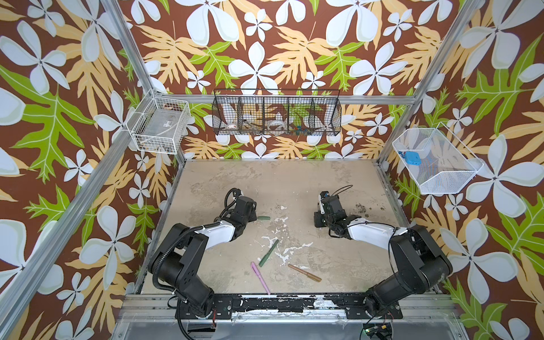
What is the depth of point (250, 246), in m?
0.903
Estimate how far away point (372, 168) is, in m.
1.207
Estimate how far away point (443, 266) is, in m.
0.462
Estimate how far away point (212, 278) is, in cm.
82.6
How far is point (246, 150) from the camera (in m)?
1.216
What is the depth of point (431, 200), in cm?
86.9
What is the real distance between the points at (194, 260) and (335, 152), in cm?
100.2
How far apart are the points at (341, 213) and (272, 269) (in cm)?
36.0
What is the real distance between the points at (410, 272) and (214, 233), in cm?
48.2
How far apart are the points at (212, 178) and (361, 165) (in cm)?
86.0
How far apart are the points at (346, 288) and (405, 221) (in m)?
0.493
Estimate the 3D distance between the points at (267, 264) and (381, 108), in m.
0.897
